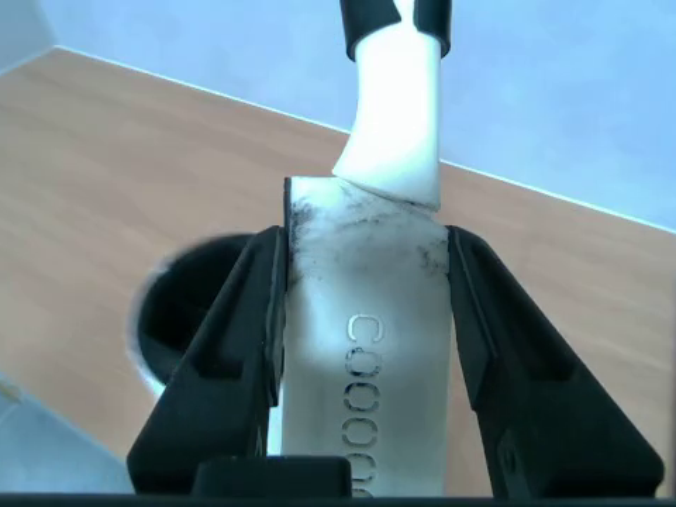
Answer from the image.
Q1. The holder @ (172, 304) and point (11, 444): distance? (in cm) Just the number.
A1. 129.8

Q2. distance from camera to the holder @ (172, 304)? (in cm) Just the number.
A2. 34.1

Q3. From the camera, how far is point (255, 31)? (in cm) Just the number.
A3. 74.7

